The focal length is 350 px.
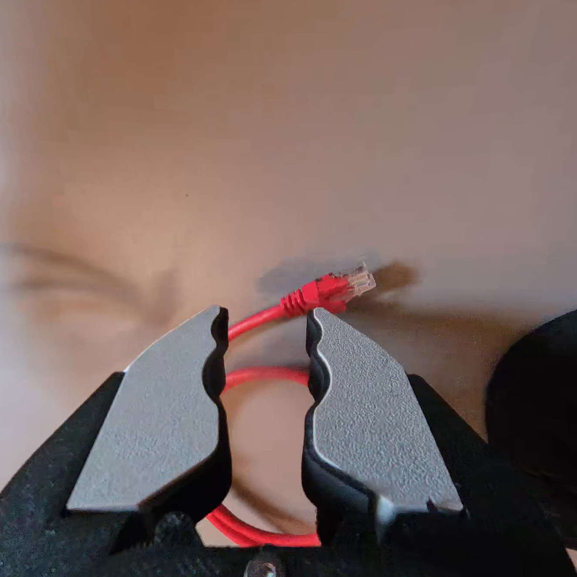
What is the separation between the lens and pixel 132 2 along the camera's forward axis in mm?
143

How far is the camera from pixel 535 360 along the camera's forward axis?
14.7 cm

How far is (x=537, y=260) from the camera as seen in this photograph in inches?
5.81

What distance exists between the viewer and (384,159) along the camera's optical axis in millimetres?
146

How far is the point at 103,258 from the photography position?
0.17 m

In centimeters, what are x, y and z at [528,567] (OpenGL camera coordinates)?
(3.7, -4.4, -5.1)

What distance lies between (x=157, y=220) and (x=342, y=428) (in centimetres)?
12.8

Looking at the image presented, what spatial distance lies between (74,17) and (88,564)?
0.18m

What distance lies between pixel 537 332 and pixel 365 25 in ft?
0.44

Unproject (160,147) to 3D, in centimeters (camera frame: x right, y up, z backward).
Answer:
(-5.5, 5.7, -15.4)

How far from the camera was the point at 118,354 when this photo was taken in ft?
0.60

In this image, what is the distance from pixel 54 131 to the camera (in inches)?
6.20

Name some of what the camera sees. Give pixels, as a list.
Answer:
- coiled red ethernet cord (257, 373)

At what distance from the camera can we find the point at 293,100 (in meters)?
0.14
